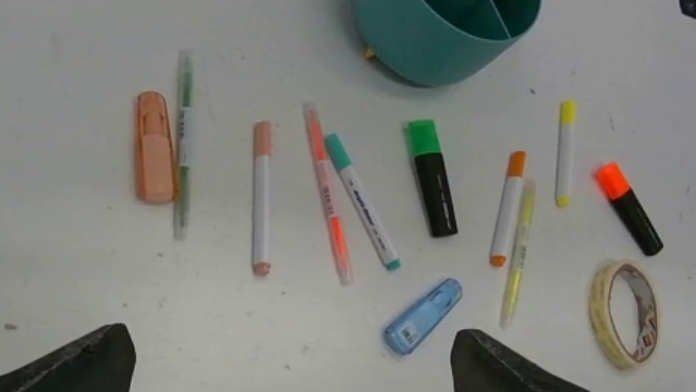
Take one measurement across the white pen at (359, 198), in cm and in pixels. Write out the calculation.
True span ~ 12.1 cm
Edges: (329, 137), (395, 268)
Apparent span = sqrt((395 - 329)**2 + (268 - 137)**2) = 147 px
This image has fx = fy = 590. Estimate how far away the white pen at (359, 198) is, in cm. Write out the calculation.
Depth = focal length * true span / apparent span = 590 * 12.1 / 147 = 48.6 cm
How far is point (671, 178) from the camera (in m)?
0.66
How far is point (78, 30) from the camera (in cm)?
43.0
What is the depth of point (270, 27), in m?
0.50
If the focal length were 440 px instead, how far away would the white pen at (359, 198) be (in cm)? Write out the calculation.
Depth = focal length * true span / apparent span = 440 * 12.1 / 147 = 36.2 cm
